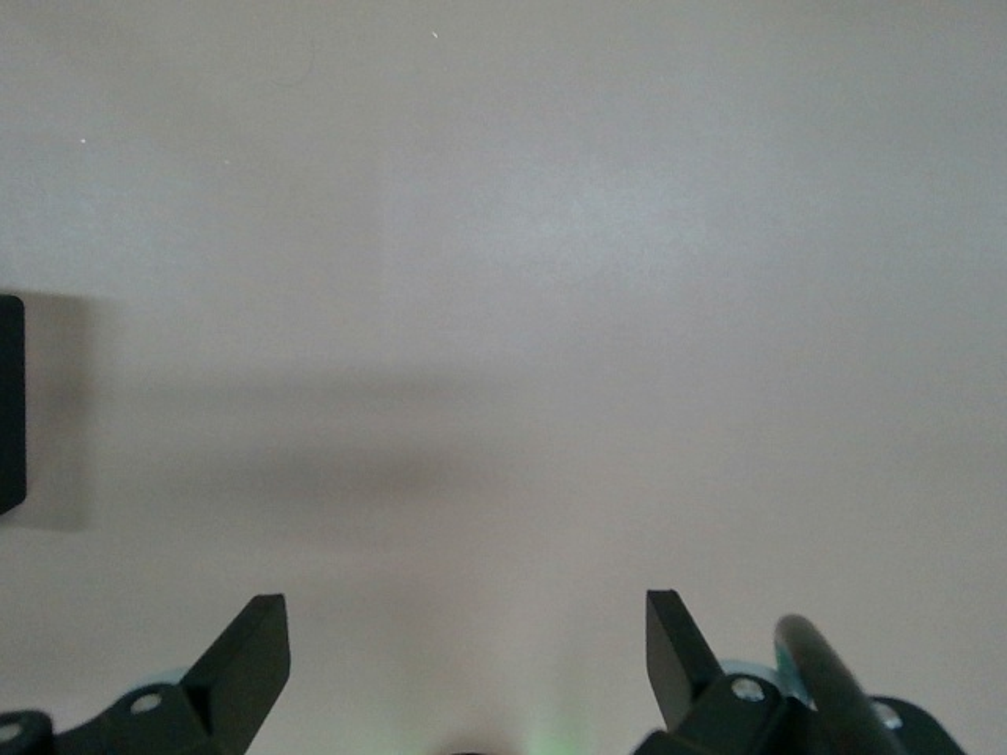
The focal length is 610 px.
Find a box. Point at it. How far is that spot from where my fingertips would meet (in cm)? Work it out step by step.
Where the fingertips would meet: pixel (467, 601), depth ≈ 16.4 cm
Box: pixel (7, 401), depth ≈ 60.3 cm
Forward = object depth - fingertip depth = 60.3 - 16.4 = 43.9 cm
Right of the fingertips ≈ -49.0 cm
Down from the fingertips ≈ -3.8 cm
Distance = √(forward² + right² + down²) = √(43.9² + (-49.0)² + (-3.8)²) = 65.9 cm
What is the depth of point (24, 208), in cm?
60.1
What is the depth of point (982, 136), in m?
0.607
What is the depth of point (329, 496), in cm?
64.8
